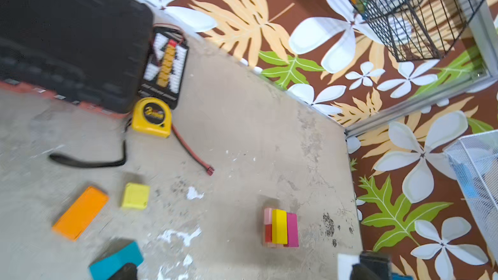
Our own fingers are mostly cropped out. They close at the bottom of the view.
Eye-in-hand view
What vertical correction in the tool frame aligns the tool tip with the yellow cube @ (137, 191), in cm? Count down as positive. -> 8.6
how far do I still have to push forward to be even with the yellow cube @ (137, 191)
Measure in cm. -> 18.3
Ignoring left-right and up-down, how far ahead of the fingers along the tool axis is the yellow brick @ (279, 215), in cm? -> 26.2
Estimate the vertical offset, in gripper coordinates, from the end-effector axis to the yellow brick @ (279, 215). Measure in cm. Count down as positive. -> 19.8
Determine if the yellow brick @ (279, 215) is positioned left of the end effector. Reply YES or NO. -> NO
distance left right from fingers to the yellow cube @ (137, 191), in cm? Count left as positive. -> 14.2
